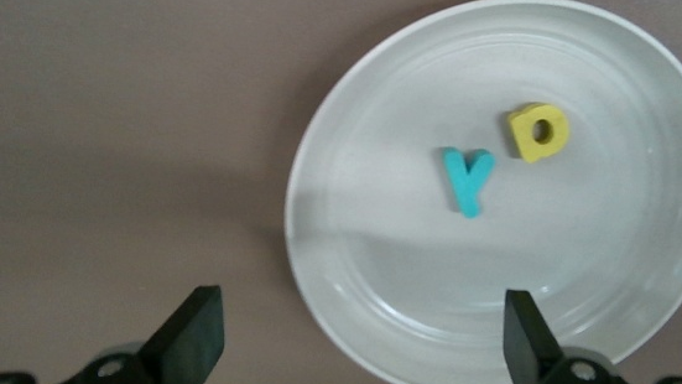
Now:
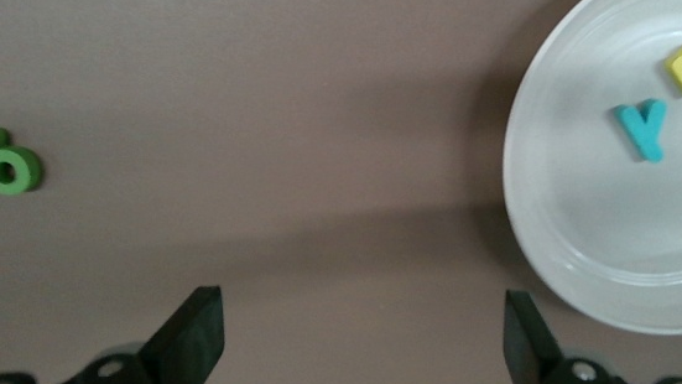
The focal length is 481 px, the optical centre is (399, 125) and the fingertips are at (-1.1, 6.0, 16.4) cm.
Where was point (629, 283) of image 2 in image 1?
[415, 333]
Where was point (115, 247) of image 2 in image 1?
out of view
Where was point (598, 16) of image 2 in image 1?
[449, 44]
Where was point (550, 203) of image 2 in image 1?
[350, 229]
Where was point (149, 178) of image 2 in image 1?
out of view
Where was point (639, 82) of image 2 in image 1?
[476, 128]
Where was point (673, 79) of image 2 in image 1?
[511, 136]
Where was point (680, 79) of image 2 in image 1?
[516, 139]
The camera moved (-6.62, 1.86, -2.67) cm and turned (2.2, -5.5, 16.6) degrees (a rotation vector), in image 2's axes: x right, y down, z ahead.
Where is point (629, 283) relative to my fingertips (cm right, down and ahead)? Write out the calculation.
In image 1: (415, 333)
Lens distortion: small
With the camera's turn undone = (415, 333) rotated by (-2.2, 5.5, -16.6) degrees = (525, 338)
Shift in x = 525 - 629 = -104 px
Pixels from centre = 525 - 399 = 126 px
Depth = (focal length * move right - pixels from centre * move ahead) / shift = (481 * (-6.62) - 126 * (-2.67)) / (-104) = (-3184.22 - (-336.42)) / (-104) = -2847.8 / (-104) = 27.4 cm
Right of the camera: about 13.2 cm
Down from the camera: about 9.0 cm
Offset = (right, down, depth) - fingertips = (13.2, 9.0, 27.4) - (-1.1, 6.0, 16.4) = (14.3, 3.0, 11.0) cm
Between the fingers? no
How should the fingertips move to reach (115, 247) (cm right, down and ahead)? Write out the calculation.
In image 1: out of view, so can't triangulate
Depth: about 25.6 cm
Right of the camera: about -15.3 cm
Down from the camera: about 6.5 cm
Offset = (right, down, depth) - fingertips = (-15.3, 6.5, 25.6) - (-1.1, 6.0, 16.4) = (-14.2, 0.5, 9.2) cm
Between the fingers? no
